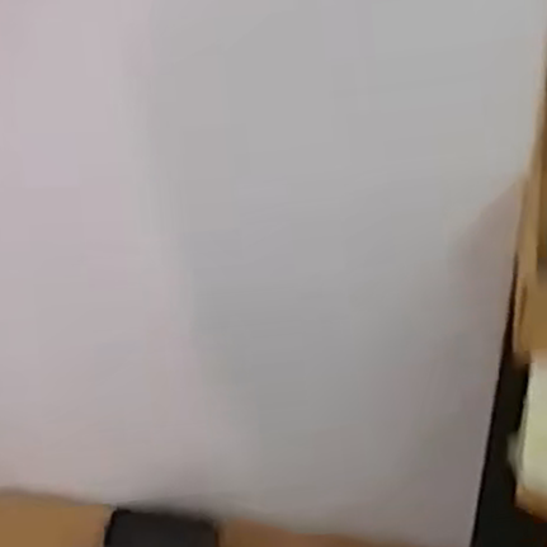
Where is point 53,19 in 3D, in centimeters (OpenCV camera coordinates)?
(-14.4, -16.7, 65.9)

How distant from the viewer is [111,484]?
1.006 meters

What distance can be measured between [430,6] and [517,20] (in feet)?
0.162

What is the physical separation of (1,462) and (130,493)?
12.8 cm

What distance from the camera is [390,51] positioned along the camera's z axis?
0.582 metres

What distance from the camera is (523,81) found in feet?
1.893

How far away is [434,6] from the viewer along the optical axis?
54.6 centimetres

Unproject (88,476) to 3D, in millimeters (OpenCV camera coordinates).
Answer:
(-184, 203, 1003)

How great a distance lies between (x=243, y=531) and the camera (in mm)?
973

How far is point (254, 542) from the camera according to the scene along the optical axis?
0.960 metres

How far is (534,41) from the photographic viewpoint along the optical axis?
55.1cm

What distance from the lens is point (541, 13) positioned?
0.536 m

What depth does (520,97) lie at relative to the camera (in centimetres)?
58.5

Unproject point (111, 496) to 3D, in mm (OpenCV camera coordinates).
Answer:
(-162, 224, 1008)
